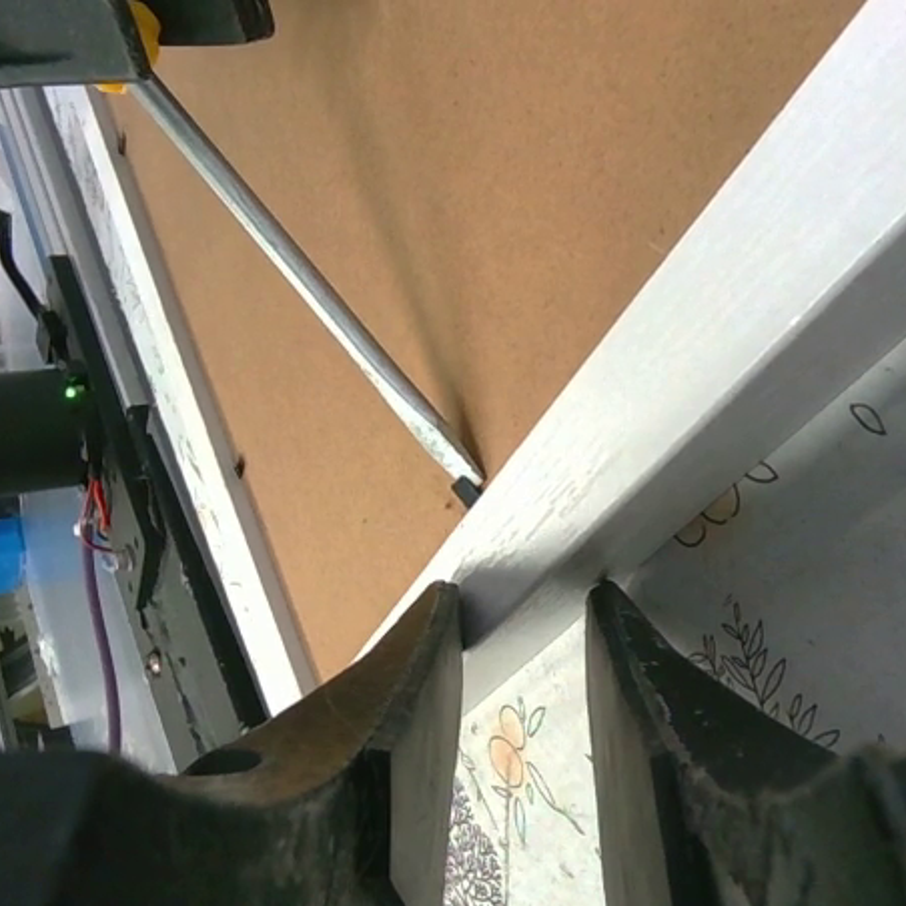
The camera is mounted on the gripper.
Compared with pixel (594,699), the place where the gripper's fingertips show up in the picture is higher.
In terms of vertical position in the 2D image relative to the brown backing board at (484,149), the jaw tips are further down.
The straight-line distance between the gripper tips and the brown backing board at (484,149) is 8.3 centimetres.
